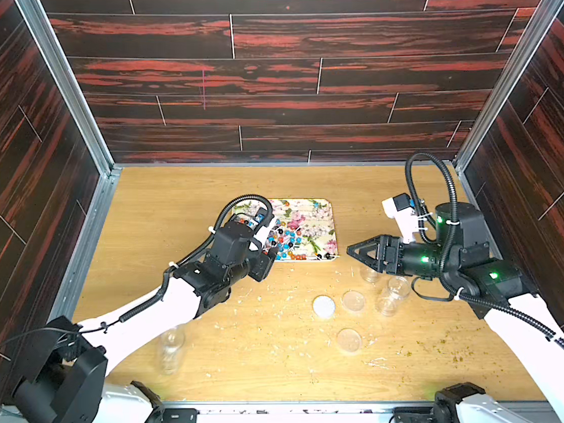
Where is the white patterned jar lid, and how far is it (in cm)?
(324, 307), 90.7 cm
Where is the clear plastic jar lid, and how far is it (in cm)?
(353, 301), 92.6 cm
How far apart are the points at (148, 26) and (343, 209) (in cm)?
71.2
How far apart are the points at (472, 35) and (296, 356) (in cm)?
88.0
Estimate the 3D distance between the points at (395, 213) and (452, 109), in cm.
60.1
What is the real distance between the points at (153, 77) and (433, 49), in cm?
73.0
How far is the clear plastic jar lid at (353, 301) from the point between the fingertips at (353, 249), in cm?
26.1
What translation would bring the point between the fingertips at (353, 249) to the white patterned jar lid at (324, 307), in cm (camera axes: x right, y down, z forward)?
-2.8, 16.7, 18.4
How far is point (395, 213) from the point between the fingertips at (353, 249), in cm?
11.3
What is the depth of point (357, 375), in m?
0.82
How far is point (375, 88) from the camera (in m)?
1.01
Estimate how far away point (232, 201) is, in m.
0.62
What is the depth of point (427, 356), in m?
0.84
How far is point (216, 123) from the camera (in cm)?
111.6
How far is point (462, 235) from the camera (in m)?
0.54
